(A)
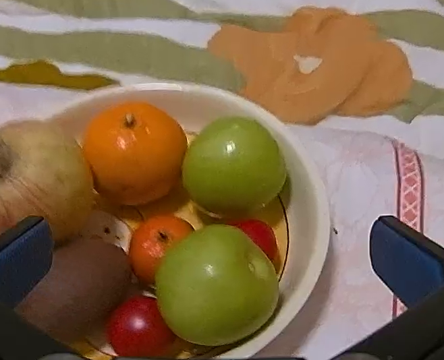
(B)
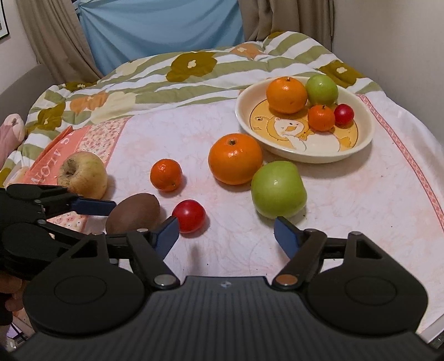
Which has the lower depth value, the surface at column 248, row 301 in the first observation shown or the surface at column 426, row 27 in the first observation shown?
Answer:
The nearer one is the surface at column 248, row 301 in the first observation shown.
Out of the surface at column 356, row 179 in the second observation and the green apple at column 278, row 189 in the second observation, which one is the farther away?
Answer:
The surface at column 356, row 179 in the second observation sits farther back.
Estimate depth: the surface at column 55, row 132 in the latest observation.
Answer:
It's about 74.8 cm away.
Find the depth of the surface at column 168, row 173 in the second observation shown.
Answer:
Roughly 21.8 cm.
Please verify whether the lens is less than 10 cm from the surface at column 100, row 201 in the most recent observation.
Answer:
No.
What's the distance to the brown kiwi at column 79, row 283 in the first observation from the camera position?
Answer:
Maybe 22.7 cm.
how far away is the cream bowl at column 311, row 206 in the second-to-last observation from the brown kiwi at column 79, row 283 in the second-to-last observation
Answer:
About 12.5 cm apart.
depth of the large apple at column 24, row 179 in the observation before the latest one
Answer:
That's 22.4 cm.
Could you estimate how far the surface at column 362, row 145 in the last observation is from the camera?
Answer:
Roughly 19.6 cm.
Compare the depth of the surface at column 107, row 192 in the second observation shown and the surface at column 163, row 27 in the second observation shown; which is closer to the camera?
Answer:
That's the surface at column 107, row 192 in the second observation shown.
